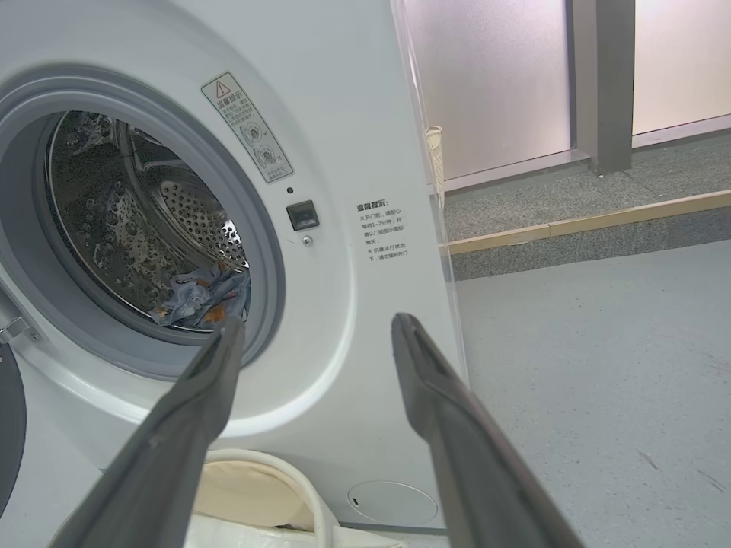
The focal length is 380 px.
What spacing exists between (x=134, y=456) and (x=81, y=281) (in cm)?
49.7

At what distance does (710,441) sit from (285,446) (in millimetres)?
569

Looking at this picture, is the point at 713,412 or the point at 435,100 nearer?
the point at 713,412

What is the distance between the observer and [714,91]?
3.312 feet

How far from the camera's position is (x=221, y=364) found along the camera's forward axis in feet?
0.273

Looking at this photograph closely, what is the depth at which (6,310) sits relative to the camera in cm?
39.2

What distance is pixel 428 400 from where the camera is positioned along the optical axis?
7.9 cm

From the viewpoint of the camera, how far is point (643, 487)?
1.677 feet

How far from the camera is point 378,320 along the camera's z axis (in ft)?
1.048

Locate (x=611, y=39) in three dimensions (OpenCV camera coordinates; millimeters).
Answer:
(552, -528, 889)

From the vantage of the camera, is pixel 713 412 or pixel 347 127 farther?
pixel 713 412

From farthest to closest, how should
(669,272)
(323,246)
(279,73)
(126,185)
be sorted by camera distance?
(669,272)
(126,185)
(323,246)
(279,73)

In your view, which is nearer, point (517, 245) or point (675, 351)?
point (675, 351)

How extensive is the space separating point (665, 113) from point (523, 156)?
349 mm

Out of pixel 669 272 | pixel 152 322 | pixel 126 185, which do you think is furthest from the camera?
pixel 669 272

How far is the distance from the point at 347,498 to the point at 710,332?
0.683 metres

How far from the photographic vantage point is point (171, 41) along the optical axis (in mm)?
238

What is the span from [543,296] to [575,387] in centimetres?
26.6

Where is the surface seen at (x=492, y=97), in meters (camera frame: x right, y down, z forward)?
(0.345, -0.485, 1.075)

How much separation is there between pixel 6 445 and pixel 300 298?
0.402 metres

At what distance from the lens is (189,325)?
497 millimetres

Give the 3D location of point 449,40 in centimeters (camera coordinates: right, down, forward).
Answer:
(21.8, -61.3, 100.7)

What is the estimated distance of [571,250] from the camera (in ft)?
3.128
